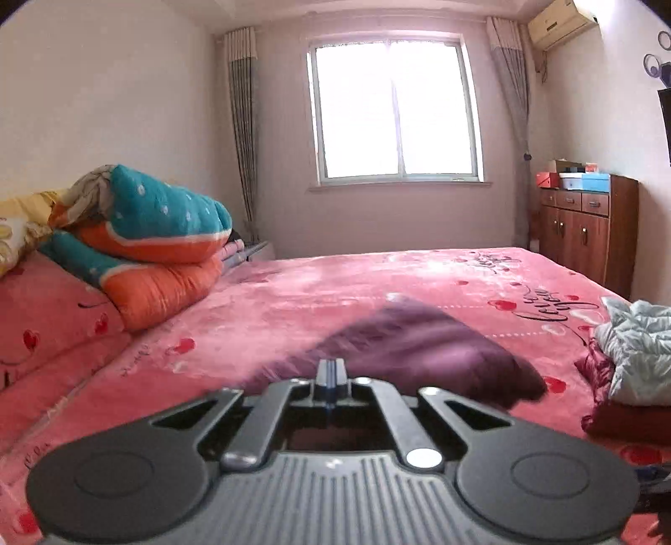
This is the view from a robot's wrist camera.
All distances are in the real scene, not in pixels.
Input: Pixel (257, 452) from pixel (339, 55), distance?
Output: 2.80 m
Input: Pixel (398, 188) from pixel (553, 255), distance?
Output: 1.27 m
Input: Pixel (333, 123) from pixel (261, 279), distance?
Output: 1.69 m
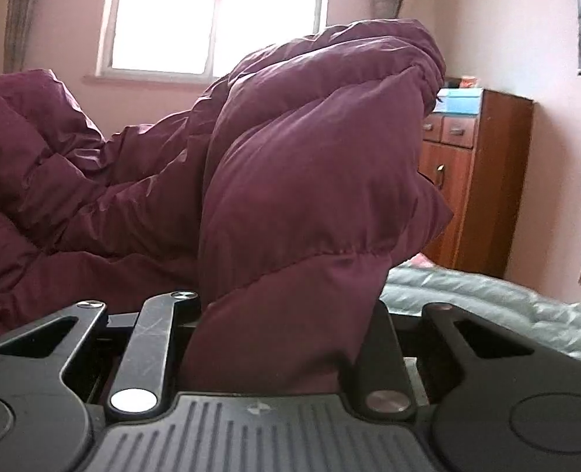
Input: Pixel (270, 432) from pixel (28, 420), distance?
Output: 0.04 m
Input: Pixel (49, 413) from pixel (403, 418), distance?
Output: 0.05 m
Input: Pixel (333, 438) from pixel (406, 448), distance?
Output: 0.01 m
